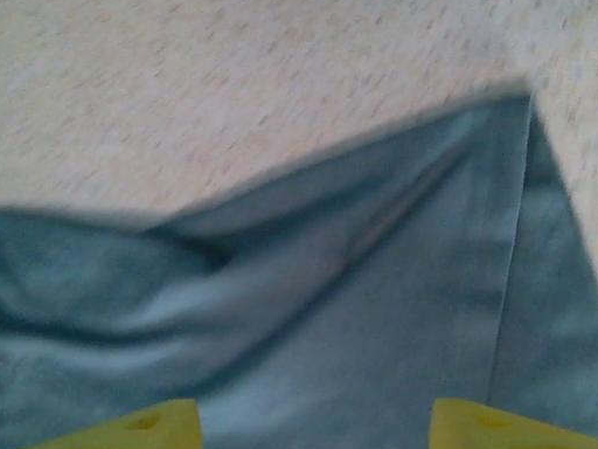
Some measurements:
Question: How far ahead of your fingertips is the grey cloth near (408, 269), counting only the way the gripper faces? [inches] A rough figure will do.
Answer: Estimated 5 in.

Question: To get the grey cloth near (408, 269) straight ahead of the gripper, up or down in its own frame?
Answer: You'd move down.

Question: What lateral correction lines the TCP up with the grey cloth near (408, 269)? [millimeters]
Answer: It comes to 49 mm right.

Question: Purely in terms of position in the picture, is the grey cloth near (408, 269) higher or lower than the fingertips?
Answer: The grey cloth near (408, 269) is higher in the picture.

